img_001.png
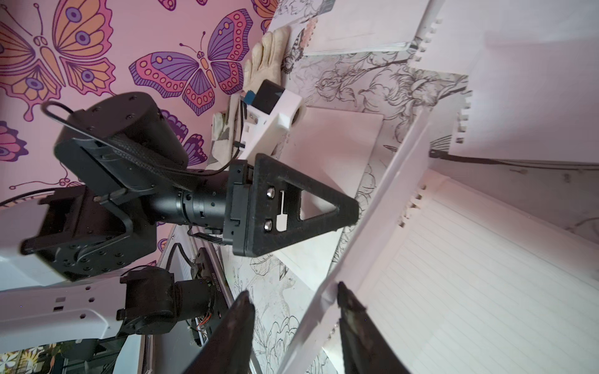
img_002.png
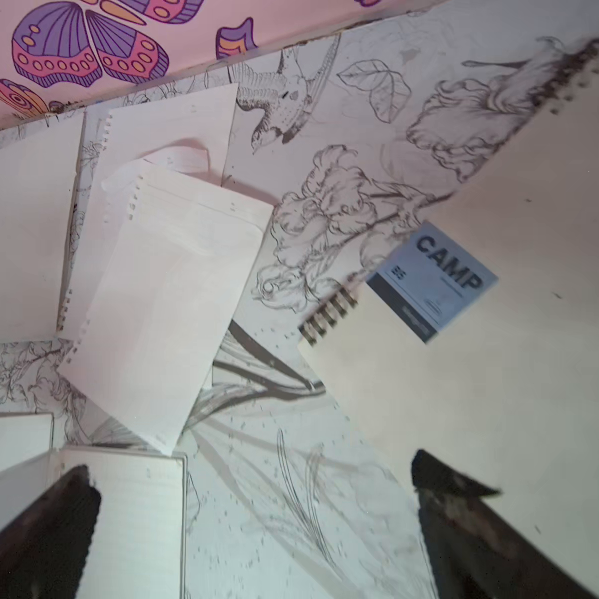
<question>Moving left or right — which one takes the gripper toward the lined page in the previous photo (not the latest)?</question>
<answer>right</answer>
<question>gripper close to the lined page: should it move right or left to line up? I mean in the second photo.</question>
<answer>left</answer>
